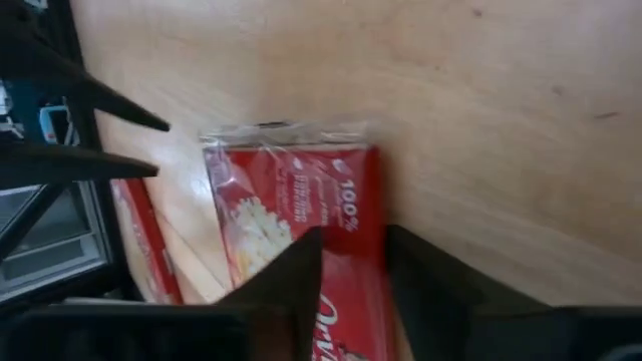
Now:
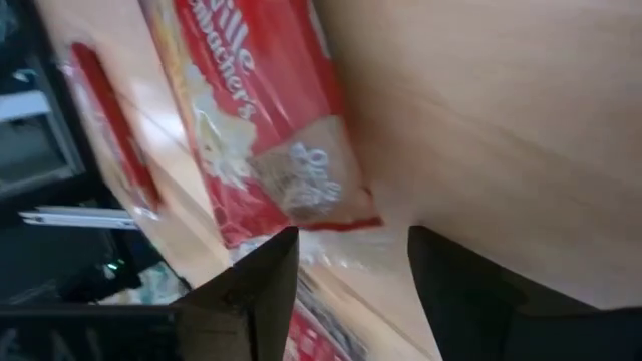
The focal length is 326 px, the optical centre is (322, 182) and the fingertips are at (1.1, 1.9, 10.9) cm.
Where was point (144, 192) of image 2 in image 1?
[170, 299]
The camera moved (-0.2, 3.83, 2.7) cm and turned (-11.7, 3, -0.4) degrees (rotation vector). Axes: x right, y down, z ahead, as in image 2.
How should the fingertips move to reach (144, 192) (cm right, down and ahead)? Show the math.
Match in image 1: (170, 299)
Lens distortion: small
Without the rotation = (170, 299) rotated by (11.7, -3, 0.4) degrees = (156, 229)
Shift in y = 229 - 192 = 37 px
Pixels from centre = 229 - 182 = 47 px
Depth = (focal length · move down - pixels from centre · move ahead) / shift = (326 · 3.83 - 47 · 2.7) / 37 = (1248.58 - 126.9) / 37 = 1121.68 / 37 = 30.3 cm
Right of the camera ≈ -16.7 cm
Down from the camera ≈ 0.9 cm
From the fingertips = (right, down, depth) - fingertips = (-16.7, 0.9, 30.3) - (1.1, 1.9, 10.9) = (-17.8, -1.0, 19.4) cm
If I closed now, would that point be between the fingertips? no
